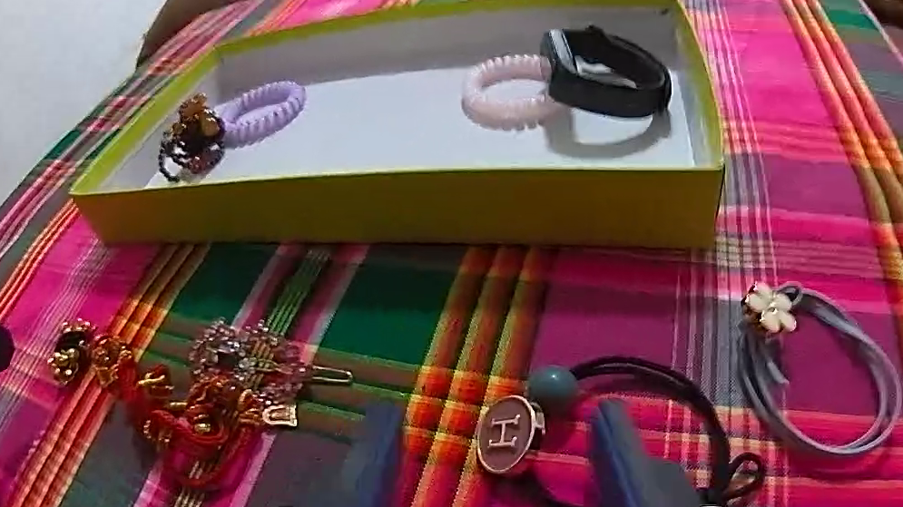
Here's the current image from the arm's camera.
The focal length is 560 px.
- Would sliding the round charm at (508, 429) rightward in the image start closing the horizontal gap to the flower at (770, 310)?
= yes
- Counting pixel columns from the left edge, does the flower at (770, 310) come before the middle column?
= no
- If objects in the photo were listed from top to bottom, which of the round charm or the flower at (770, 310) would come later?
= the round charm
